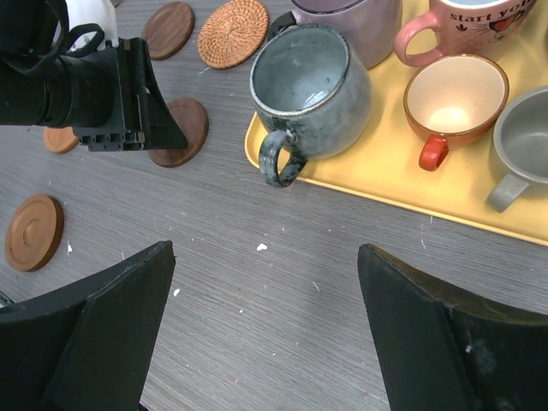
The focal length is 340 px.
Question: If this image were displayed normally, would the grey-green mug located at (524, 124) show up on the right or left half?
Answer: right

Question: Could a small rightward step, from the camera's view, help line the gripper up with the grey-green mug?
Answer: yes

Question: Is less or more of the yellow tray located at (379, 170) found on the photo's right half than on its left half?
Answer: more

